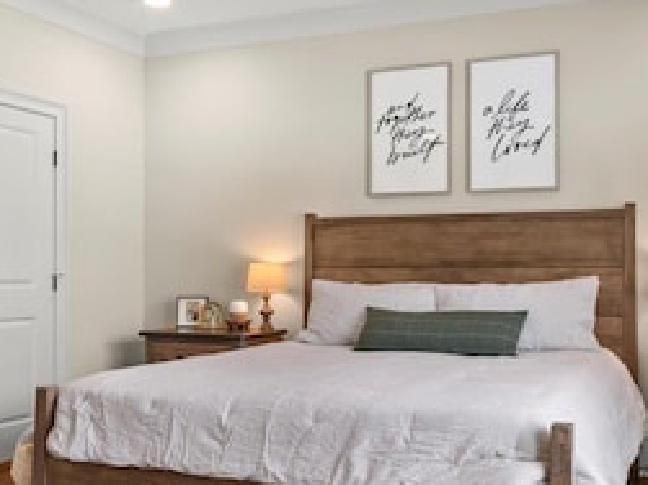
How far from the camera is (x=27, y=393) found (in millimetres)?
4590

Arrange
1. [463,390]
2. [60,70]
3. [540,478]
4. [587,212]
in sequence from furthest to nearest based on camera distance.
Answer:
[60,70], [587,212], [463,390], [540,478]

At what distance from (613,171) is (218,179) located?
2.50m

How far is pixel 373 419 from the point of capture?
2339 millimetres

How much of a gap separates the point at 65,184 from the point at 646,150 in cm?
335

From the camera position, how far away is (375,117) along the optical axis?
15.4ft

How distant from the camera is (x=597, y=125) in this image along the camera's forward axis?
4.14m

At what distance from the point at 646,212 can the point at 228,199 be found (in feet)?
8.48

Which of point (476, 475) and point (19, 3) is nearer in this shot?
point (476, 475)

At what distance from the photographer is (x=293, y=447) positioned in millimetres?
2422

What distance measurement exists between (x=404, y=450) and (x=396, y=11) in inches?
121

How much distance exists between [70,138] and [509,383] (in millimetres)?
3298

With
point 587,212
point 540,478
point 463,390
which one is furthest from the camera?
point 587,212

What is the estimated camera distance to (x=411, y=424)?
228 cm

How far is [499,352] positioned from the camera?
11.6 feet

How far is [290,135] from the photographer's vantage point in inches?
196

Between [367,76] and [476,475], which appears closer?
[476,475]

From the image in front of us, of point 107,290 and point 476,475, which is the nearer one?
point 476,475

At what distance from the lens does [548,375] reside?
287 cm

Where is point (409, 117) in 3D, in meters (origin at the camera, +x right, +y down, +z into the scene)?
(0.51, -0.73, 4.61)

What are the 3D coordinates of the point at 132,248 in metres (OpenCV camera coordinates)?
(-1.27, 0.05, 5.40)

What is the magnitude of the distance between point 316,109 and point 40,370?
2249 millimetres

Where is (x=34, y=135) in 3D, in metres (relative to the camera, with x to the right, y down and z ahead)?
(-1.65, -0.61, 4.65)
